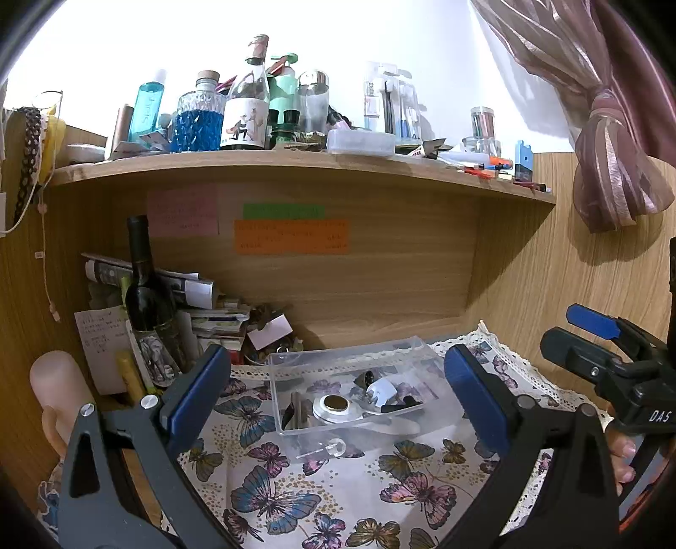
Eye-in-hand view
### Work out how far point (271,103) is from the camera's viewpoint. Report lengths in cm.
~31.9 cm

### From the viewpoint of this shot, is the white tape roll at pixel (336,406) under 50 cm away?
Yep

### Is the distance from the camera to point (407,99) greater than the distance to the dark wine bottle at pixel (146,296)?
Yep

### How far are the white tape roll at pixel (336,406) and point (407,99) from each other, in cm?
~52.3 cm

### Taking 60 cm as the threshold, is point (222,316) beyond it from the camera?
Nope

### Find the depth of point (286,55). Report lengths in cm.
~30.4 cm

